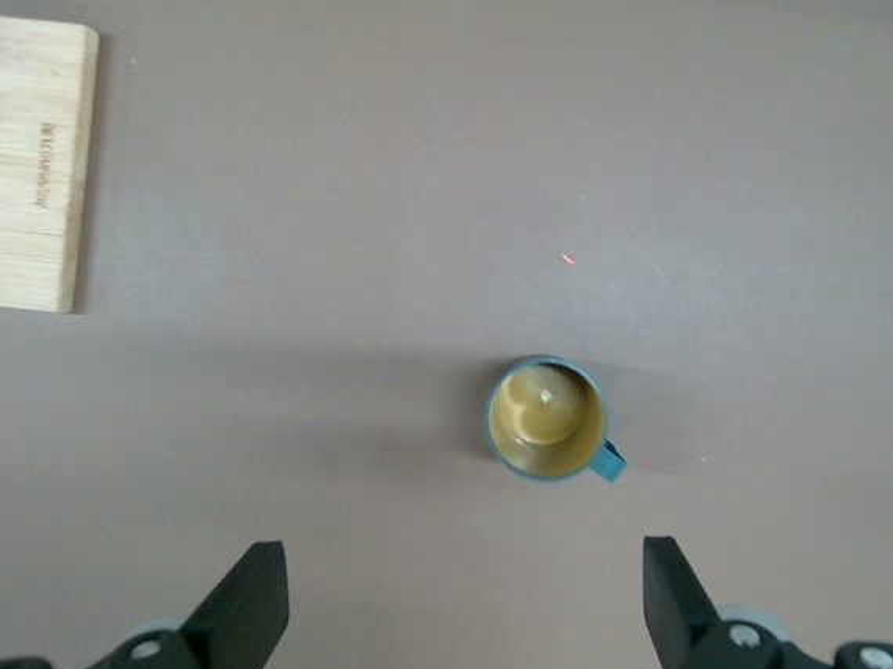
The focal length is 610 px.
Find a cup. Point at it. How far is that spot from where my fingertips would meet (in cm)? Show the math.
Where the fingertips would meet: pixel (465, 549), depth ~ 16.4 cm
Cup: pixel (544, 415), depth ~ 49.2 cm
Forward = object depth - fingertip depth = 49.2 - 16.4 = 32.8 cm
Right of the fingertips ~ 4.2 cm
Down from the fingertips ~ 1.1 cm
Straight-line distance = sqrt(forward**2 + right**2 + down**2) = sqrt(32.8**2 + 4.2**2 + 1.1**2) = 33.1 cm
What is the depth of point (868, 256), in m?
0.481
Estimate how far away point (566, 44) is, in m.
0.491
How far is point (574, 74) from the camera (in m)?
0.491
